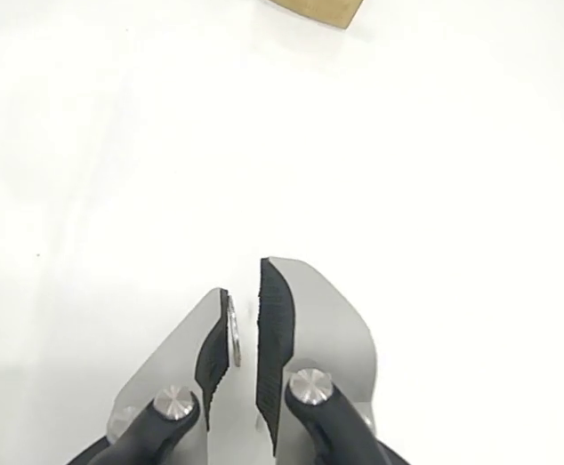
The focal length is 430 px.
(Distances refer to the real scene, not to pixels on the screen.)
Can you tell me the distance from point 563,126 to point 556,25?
0.076 metres

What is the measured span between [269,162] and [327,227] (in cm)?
3.7

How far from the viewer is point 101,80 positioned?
0.178 meters

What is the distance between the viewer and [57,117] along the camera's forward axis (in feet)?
0.544

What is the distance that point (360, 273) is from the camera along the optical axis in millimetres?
181

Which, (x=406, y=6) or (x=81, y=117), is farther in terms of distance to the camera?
(x=406, y=6)

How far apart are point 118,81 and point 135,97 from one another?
0.010 metres

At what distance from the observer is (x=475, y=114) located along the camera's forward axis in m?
0.233

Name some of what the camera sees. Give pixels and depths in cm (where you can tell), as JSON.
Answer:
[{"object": "table", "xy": [7, 106], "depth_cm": 16.1}, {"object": "key", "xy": [227, 335]}]

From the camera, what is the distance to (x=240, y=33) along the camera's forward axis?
0.208 meters

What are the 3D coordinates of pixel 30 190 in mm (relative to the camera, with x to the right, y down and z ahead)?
(-95, -18, 152)

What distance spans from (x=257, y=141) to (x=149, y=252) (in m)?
0.068

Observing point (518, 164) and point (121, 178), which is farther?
point (518, 164)

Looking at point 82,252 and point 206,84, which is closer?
point 82,252

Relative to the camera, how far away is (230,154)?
0.183 meters

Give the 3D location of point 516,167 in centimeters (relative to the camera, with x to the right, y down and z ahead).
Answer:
(11.6, -3.2, 22.8)

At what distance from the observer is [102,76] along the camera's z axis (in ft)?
0.586

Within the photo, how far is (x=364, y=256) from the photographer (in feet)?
0.604
